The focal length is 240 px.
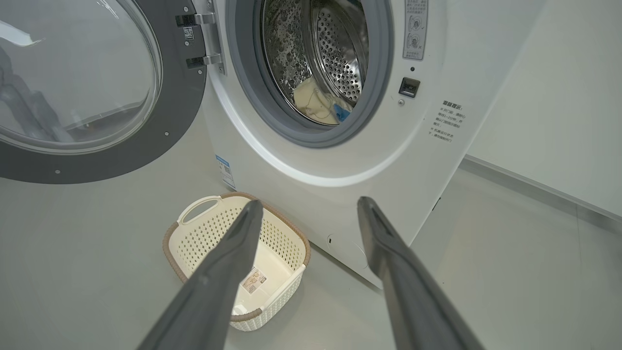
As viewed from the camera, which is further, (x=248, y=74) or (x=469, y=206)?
(x=469, y=206)

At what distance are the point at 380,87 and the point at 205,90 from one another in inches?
16.93

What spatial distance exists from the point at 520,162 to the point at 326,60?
770mm

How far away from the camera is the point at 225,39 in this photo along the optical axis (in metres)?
0.464

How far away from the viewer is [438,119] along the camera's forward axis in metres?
0.285

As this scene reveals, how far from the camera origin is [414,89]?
0.300 meters

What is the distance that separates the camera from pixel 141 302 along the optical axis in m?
0.530

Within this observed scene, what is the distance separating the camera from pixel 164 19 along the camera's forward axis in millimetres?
396

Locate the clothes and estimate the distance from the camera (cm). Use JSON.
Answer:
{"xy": [318, 105], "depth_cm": 55.7}

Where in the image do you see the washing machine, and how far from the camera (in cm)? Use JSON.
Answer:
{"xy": [427, 160], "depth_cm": 32.0}

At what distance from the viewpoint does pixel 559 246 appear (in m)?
0.696

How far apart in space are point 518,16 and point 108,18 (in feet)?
1.629

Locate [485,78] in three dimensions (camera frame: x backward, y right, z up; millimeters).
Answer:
(-238, 179, 95)

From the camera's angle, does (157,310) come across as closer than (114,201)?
Yes

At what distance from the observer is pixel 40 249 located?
2.018ft

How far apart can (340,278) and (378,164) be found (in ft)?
1.117

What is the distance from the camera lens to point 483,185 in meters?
0.890

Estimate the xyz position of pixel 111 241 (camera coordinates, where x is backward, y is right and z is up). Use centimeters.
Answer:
(-64.4, -53.9, -19.0)

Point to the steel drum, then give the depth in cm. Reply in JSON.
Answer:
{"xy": [335, 48], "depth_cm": 63.6}

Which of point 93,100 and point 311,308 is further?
point 311,308
